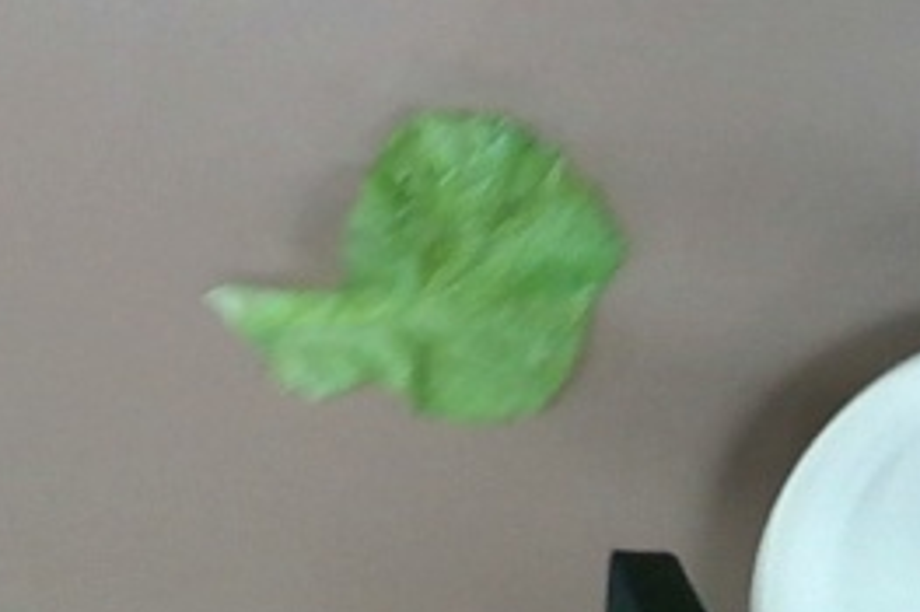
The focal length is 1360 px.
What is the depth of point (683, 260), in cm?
55.8
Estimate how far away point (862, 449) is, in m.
0.538
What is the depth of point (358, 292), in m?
0.574
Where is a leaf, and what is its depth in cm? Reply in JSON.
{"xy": [477, 243], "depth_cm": 56.3}
